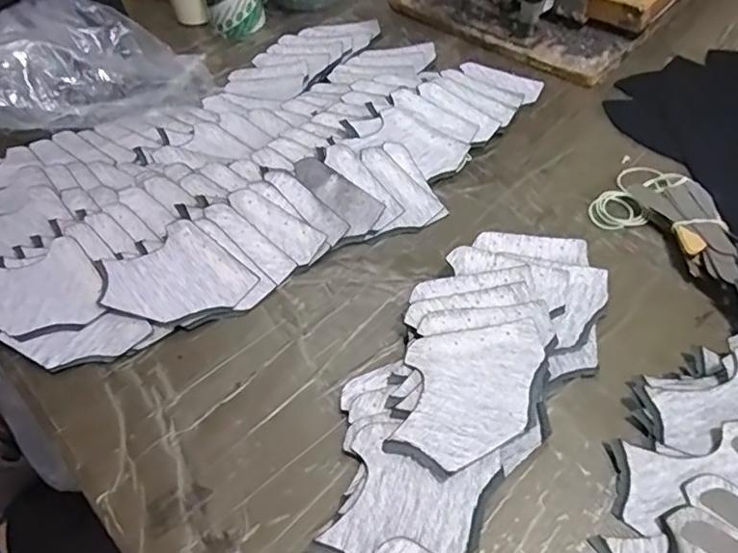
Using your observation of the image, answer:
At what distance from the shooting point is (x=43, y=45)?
1.988ft

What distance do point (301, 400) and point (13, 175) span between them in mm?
437

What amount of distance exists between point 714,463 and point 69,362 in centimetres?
49.1

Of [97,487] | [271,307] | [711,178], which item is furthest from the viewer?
[711,178]

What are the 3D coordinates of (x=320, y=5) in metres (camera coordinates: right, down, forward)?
(-0.073, -0.408, 0.839)

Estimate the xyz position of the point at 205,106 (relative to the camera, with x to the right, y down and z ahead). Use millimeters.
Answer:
(-200, -208, 682)

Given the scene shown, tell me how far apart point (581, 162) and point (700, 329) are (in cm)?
22.3

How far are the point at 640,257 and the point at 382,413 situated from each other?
280 millimetres

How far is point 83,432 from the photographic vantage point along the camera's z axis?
441mm

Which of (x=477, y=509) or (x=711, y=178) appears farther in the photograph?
(x=711, y=178)

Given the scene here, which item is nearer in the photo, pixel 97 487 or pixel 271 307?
pixel 97 487

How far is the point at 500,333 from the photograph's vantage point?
17.26 inches

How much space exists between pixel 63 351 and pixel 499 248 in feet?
1.27

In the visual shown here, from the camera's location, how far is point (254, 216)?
538 mm

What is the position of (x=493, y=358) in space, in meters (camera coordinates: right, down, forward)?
(0.095, 0.063, 0.425)

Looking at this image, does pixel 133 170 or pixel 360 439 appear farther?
pixel 133 170

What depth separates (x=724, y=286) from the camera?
1.554ft

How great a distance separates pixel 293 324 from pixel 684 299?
0.34 metres

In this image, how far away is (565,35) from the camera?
73.1 cm

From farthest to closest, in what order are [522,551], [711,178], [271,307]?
[711,178] → [271,307] → [522,551]

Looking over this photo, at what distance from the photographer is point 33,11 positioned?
663 millimetres

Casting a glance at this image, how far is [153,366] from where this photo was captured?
466 mm

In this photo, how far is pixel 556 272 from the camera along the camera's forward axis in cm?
48.7
